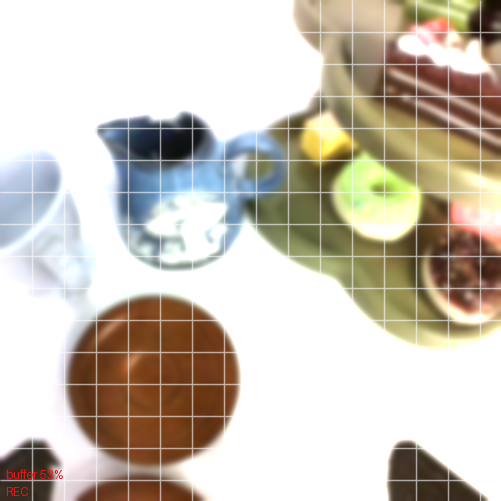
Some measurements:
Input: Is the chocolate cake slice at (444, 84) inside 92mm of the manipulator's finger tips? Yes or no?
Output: No.
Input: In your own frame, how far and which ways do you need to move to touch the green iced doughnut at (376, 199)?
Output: Right 106mm, up 18mm, forward 193mm.
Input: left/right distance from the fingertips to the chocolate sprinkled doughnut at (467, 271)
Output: Right 168mm.
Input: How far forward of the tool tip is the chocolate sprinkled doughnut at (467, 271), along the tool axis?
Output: 152mm.
